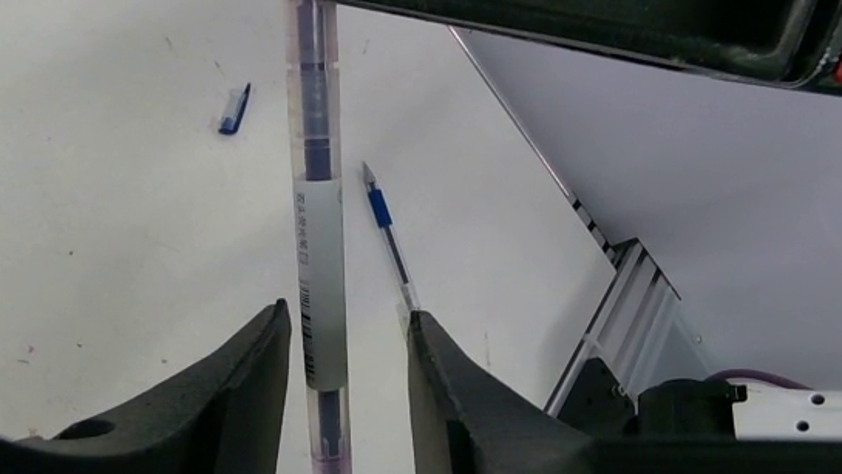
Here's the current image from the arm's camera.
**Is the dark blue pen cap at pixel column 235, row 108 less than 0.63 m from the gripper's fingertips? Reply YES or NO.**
YES

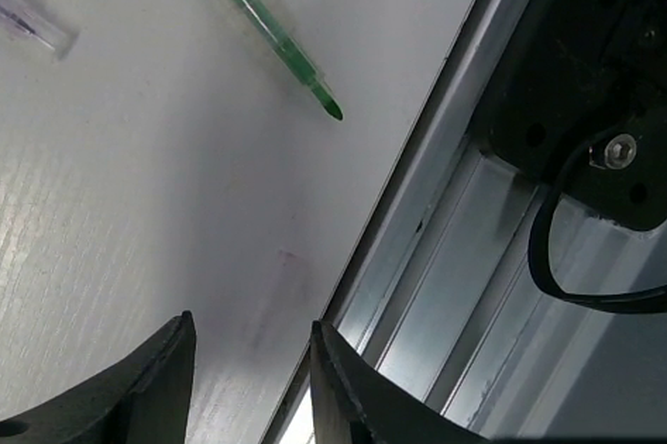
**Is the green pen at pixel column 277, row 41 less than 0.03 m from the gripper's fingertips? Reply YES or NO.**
NO

